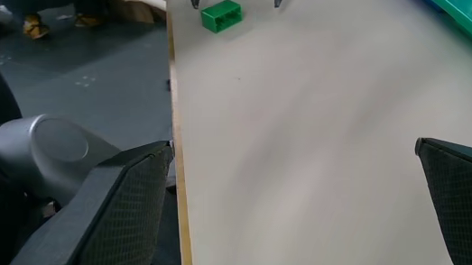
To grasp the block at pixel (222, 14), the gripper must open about 23mm.
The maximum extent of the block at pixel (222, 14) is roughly 37mm.
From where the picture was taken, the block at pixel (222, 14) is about 298mm away.
